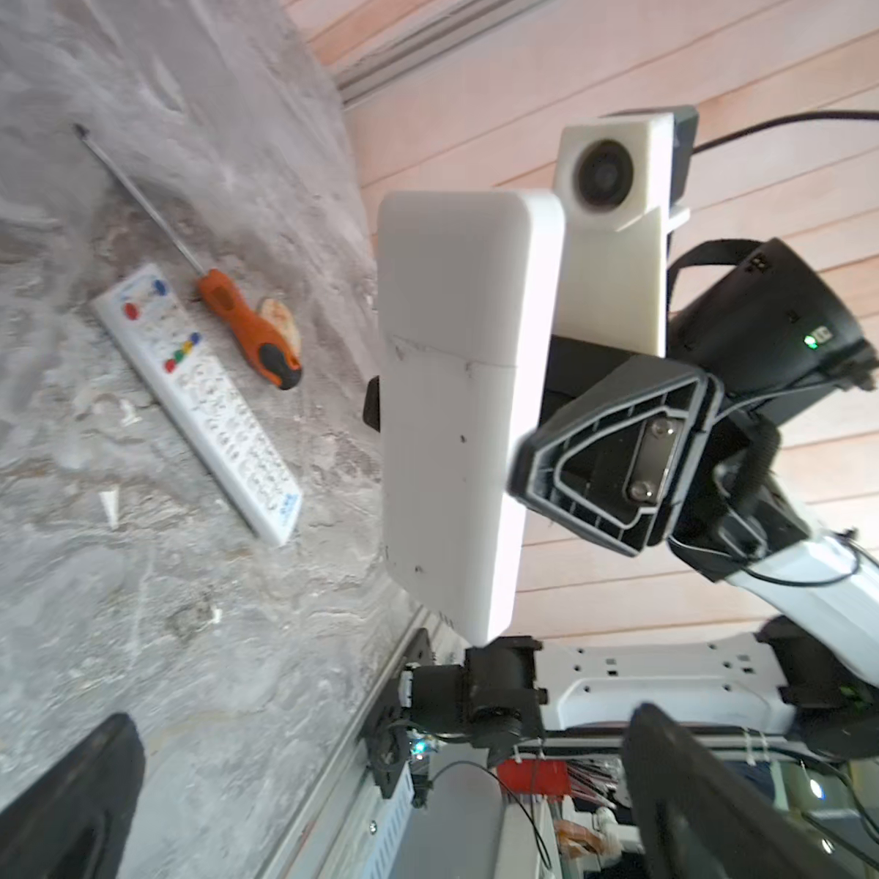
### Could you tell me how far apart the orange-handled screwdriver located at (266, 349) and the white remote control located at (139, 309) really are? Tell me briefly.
Straight line: 111 mm.

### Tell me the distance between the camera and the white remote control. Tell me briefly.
Approximately 268 mm.

